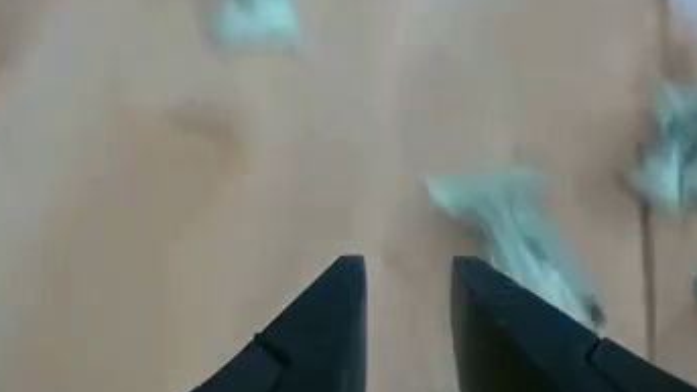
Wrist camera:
dist the surface at (533,244) to the surface at (352,86): 8 cm
dist the surface at (563,161) to the surface at (210,346): 13 cm
dist the surface at (677,198) to the surface at (370,202): 10 cm
the surface at (352,86)/the surface at (533,244) closer to camera: the surface at (533,244)
camera depth of the surface at (370,202): 21 cm
